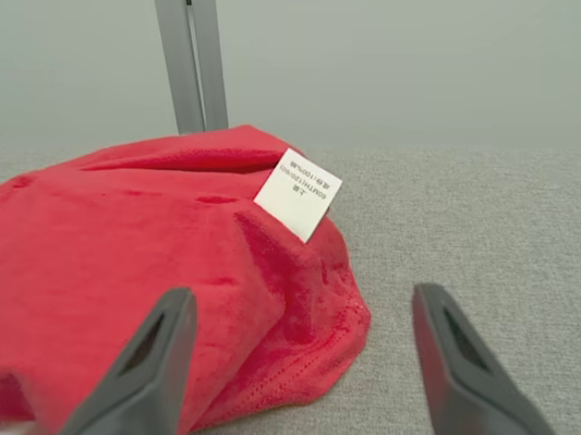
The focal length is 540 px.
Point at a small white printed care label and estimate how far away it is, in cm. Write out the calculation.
Location: (295, 197)
Edges: (269, 176), (325, 212)
Apparent span = √((325 − 269)² + (212 − 176)²) = 67 px
Actual span ≈ 2.6 cm
Depth = focal length × actual span ÷ apparent span = 540 × 2.6 ÷ 67 = 21.0 cm
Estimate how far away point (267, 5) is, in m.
0.654
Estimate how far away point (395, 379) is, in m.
0.212
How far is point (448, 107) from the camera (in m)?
0.701
